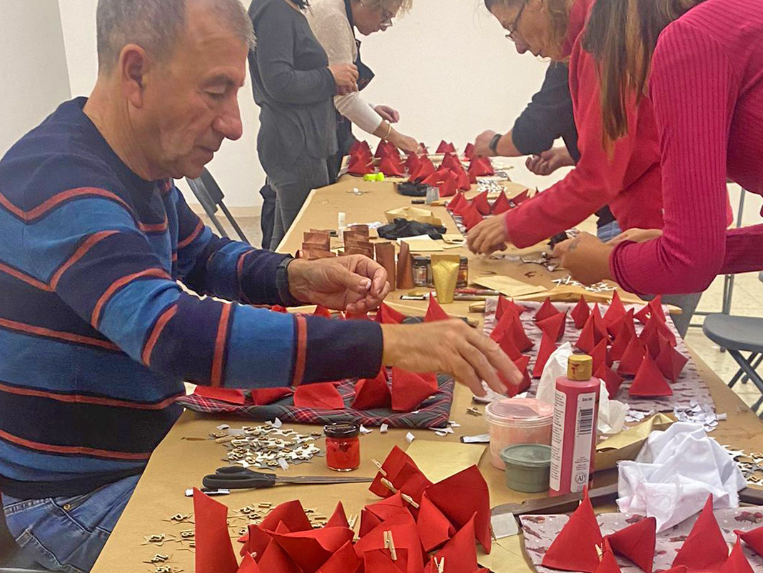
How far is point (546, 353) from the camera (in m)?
1.652
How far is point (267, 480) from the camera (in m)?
1.224
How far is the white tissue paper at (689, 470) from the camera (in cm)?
119.2
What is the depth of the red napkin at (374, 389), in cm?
146.7
